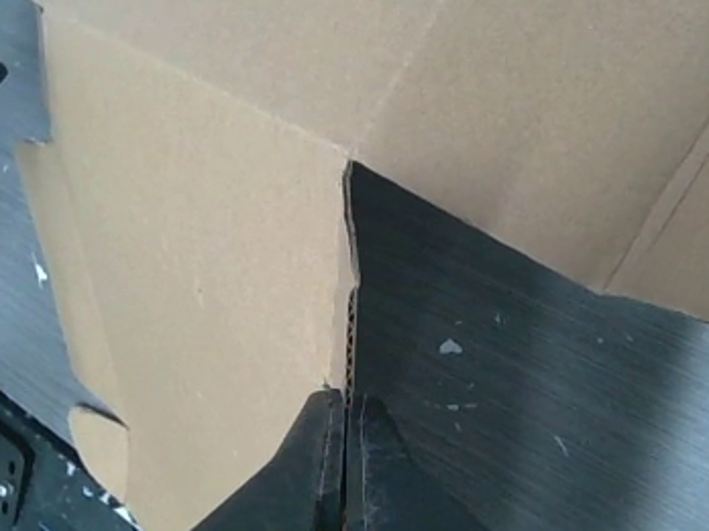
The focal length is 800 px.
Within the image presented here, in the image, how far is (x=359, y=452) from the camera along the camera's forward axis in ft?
0.36

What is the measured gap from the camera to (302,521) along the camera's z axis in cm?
8.4

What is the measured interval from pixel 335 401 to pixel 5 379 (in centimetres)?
46.9

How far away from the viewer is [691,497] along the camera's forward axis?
12.49 inches

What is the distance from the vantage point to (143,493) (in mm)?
469

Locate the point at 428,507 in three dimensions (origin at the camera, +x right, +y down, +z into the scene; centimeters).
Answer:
(0.8, 2.7, 8.8)

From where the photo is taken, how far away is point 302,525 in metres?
0.08

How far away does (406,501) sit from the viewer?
9.0cm

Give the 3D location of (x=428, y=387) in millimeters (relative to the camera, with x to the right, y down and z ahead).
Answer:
(35, 57, 371)

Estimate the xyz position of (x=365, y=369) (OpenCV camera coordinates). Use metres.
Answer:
(0.005, 0.051, 0.388)

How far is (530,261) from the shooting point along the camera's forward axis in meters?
0.34

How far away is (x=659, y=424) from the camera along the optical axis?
320 mm

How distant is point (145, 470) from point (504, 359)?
232 mm

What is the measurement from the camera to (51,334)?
504 mm
